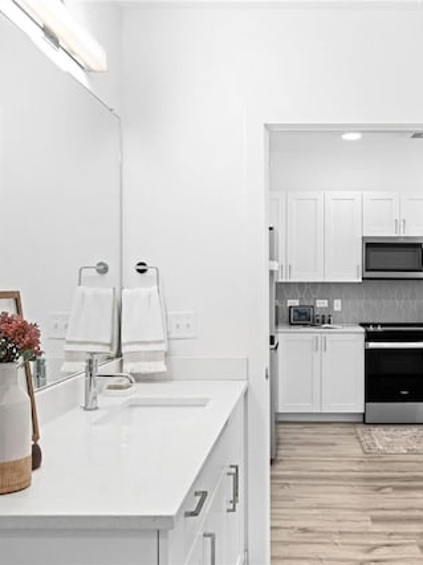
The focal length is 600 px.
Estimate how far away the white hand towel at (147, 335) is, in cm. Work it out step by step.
Opposite edges: (140, 286), (146, 374)
True span: about 38.2 cm
Apparent span = sqrt((146 - 140)^2 + (374 - 286)^2) = 88 px
Depth = focal length * true span / apparent span = 600 * 38.2 / 88 = 260.5 cm
